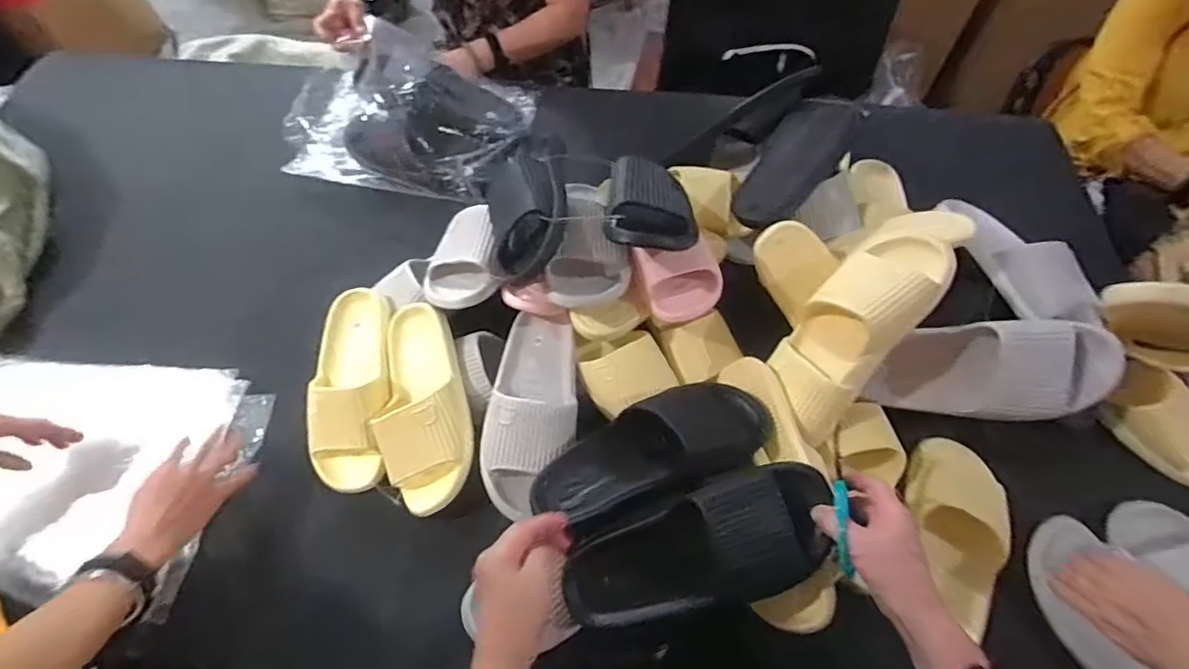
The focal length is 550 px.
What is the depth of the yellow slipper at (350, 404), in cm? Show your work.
Opposite edges: (354, 288), (347, 494)
True span parallel to the image plane ≈ 26.1 cm
Apparent span = sqrt((354 - 347)^2 + (494 - 288)^2) = 206 px
Distance from the camera = focal length * true span / apparent span = 550 * 26.1 / 206 = 69.7 cm
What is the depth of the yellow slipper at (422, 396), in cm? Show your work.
Opposite edges: (395, 311), (444, 509)
True span parallel to the image plane ≈ 24.8 cm
Apparent span = sqrt((444 - 395)^2 + (509 - 311)^2) = 204 px
Distance from the camera = focal length * true span / apparent span = 550 * 24.8 / 204 = 66.9 cm
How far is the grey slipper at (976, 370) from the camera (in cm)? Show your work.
Opposite edges: (873, 375), (1123, 375)
True span parallel to the image plane ≈ 29.1 cm
Apparent span = 1123 - 873 = 250 px
Distance from the camera = focal length * true span / apparent span = 550 * 29.1 / 250 = 64.0 cm
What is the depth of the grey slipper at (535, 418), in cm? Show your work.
Opposite edges: (561, 323), (507, 519)
True span parallel to the image plane ≈ 23.9 cm
Apparent span = sqrt((561 - 507)^2 + (519 - 323)^2) = 203 px
Distance from the camera = focal length * true span / apparent span = 550 * 23.9 / 203 = 64.8 cm
